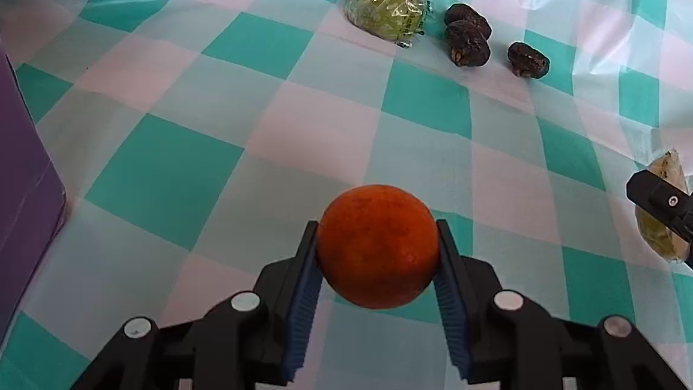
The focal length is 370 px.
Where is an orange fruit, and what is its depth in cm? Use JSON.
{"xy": [375, 232], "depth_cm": 9.3}
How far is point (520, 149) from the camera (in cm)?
22.8
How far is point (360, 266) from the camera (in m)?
0.092
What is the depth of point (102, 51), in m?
0.176
